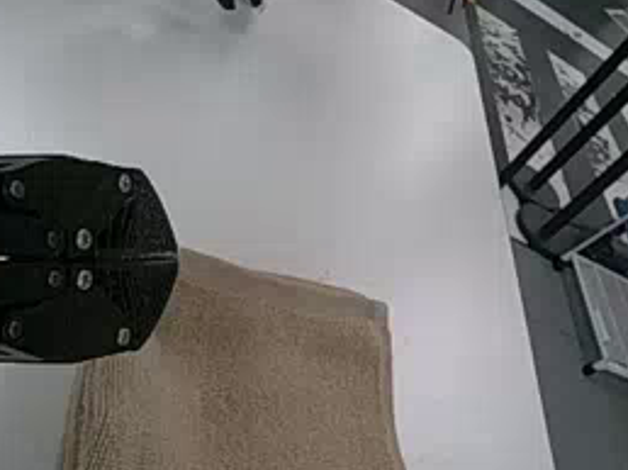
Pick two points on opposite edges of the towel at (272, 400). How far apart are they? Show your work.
Physical span ≈ 17.8 cm
Opposite edges: (74, 400), (390, 400)
Span in pixels = 390 − 74 = 316 px
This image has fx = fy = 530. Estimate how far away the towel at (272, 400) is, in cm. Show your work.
Distance from the camera = focal length × physical span ÷ span in pixels = 530 × 17.8 ÷ 316 = 29.9 cm
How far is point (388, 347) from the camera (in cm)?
36.4
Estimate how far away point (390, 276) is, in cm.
43.6
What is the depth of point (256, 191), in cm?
42.4
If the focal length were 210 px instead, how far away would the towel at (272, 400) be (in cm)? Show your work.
Distance from the camera = focal length × physical span ÷ span in pixels = 210 × 17.8 ÷ 316 = 11.8 cm
